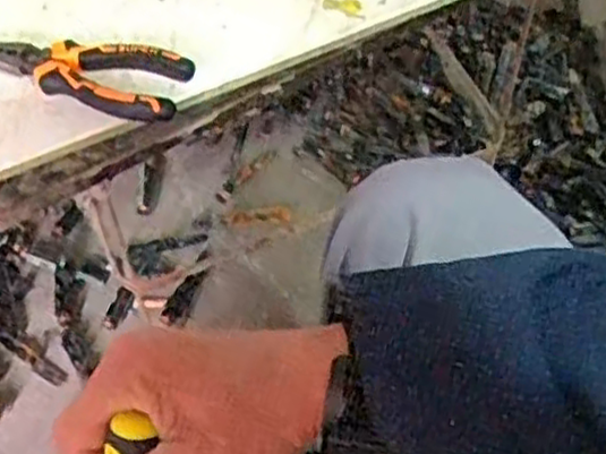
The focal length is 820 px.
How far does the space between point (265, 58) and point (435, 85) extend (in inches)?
19.90

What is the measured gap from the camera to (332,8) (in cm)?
56.2

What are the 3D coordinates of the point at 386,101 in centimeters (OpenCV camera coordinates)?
(10.7, -16.1, 104.0)

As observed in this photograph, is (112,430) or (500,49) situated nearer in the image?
(112,430)

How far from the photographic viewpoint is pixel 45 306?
935 millimetres

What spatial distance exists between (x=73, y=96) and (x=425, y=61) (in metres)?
0.591

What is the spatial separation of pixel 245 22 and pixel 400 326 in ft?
0.870

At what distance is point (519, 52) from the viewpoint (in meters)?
1.023

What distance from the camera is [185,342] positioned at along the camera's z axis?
339mm

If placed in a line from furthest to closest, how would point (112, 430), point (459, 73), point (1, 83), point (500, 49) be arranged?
point (500, 49)
point (459, 73)
point (1, 83)
point (112, 430)

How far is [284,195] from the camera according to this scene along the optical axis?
100.1 cm

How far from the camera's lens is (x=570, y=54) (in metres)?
1.014

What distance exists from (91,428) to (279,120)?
0.743m

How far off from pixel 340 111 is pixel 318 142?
49mm

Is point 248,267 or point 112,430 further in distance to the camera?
point 248,267

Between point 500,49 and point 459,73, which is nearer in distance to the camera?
point 459,73

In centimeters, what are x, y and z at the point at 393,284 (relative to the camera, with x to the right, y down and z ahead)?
(4.3, 2.8, 39.1)

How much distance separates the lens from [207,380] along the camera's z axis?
329 mm

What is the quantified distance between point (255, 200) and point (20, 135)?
50.7cm

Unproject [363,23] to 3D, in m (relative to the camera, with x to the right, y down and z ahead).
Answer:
(0.041, -0.139, 0.551)

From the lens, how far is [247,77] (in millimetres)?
535

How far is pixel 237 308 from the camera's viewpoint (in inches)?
38.51

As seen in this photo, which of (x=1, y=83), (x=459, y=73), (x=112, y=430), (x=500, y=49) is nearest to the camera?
(x=112, y=430)
